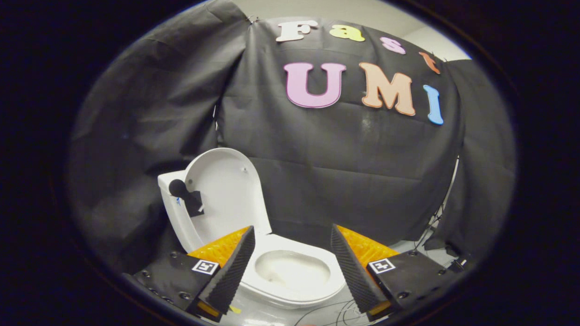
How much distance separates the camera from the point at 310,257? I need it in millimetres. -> I'd estimate 429 millimetres.
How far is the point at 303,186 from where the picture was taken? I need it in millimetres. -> It's about 763 millimetres away.
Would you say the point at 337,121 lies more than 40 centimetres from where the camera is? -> yes
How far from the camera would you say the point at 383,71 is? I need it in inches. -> It's roughly 21.9 inches from the lens.
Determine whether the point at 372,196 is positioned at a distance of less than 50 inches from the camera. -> yes
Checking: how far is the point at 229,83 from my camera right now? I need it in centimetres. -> The depth is 72.6 centimetres.
